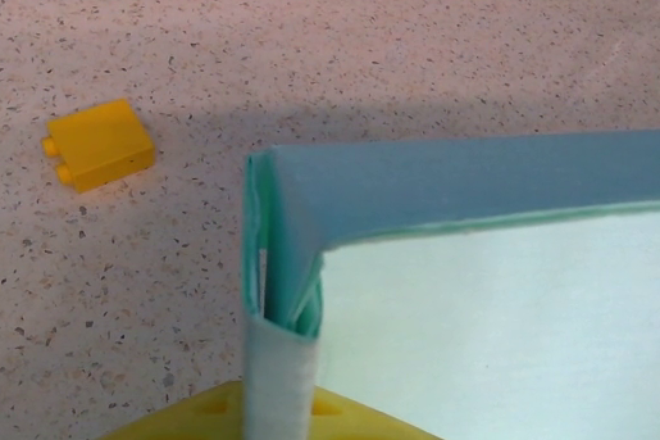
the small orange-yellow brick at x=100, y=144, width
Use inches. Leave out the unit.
1.6

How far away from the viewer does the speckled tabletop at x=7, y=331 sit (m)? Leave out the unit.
0.192

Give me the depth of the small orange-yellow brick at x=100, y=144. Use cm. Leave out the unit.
22.1

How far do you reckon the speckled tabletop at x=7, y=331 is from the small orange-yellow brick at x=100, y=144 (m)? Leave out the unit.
0.087

